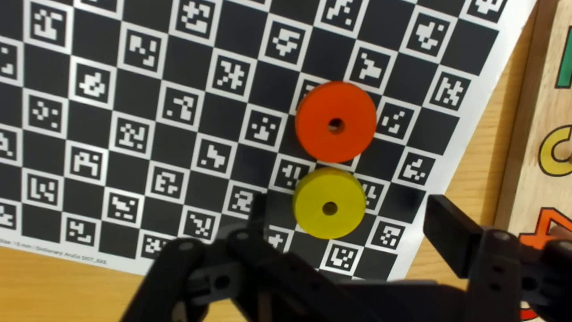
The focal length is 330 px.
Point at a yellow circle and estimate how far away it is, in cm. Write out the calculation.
Pixel: (313, 192)
Opposite edges: (292, 203), (365, 203)
Size in pixels = 365 − 292 = 73 px
True size ≈ 3.6 cm
Depth = focal length × true size ÷ size in pixels = 330 × 3.6 ÷ 73 = 16.3 cm
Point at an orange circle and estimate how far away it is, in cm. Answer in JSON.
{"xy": [319, 112], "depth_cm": 14.6}
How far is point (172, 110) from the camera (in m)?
0.155
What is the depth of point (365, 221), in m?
0.176
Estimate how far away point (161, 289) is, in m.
0.090
